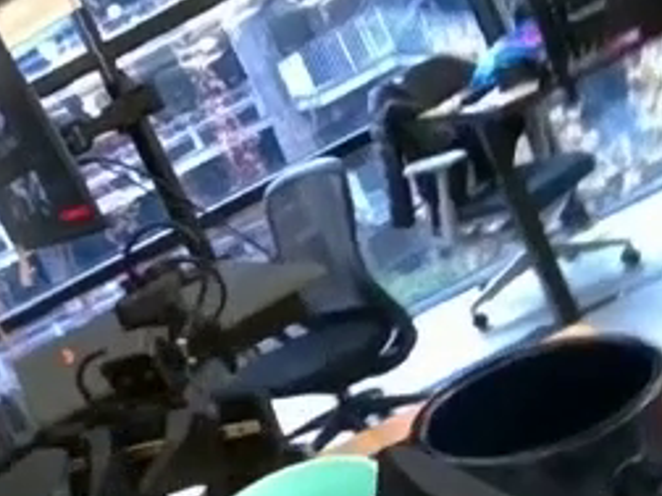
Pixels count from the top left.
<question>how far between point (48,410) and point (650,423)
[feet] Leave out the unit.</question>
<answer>3</answer>
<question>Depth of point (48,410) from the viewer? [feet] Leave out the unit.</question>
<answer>4</answer>
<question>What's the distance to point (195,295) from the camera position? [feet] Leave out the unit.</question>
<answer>2</answer>
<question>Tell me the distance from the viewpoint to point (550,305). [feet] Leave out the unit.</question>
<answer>10</answer>
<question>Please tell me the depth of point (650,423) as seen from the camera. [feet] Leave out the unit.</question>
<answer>1</answer>
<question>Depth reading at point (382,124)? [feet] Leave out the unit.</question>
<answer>12</answer>
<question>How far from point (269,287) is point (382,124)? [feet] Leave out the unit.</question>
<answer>8</answer>
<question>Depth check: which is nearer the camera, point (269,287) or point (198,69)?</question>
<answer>point (269,287)</answer>
